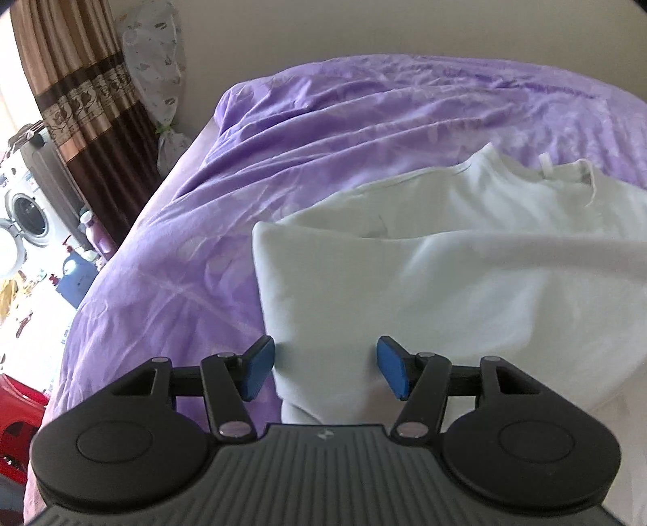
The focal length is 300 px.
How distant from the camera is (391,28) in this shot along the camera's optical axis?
1105 mm

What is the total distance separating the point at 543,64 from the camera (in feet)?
3.46

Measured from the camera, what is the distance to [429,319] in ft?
0.57

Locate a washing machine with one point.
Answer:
(28, 215)

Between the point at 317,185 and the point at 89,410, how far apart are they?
259 millimetres

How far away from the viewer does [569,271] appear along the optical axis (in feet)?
0.61

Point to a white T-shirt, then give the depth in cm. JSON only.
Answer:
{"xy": [445, 259], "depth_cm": 19.8}

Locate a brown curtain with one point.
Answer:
(81, 81)

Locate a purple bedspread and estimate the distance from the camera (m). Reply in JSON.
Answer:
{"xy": [324, 121], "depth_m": 0.380}

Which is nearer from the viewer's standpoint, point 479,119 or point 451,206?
point 451,206

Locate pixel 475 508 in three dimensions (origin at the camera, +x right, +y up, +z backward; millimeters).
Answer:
(27, -42, -36)

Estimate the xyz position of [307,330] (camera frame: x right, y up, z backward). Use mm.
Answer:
(-10, -31, -163)

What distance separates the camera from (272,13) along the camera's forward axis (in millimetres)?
1057

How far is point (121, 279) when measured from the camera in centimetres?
22.4

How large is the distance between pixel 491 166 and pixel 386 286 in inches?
7.55

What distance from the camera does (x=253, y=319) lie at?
7.84 inches

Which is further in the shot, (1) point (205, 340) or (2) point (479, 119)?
(2) point (479, 119)

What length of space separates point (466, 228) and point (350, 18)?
1458 millimetres

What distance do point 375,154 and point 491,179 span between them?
126mm

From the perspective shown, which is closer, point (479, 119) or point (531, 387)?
point (531, 387)

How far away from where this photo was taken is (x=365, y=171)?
0.949ft
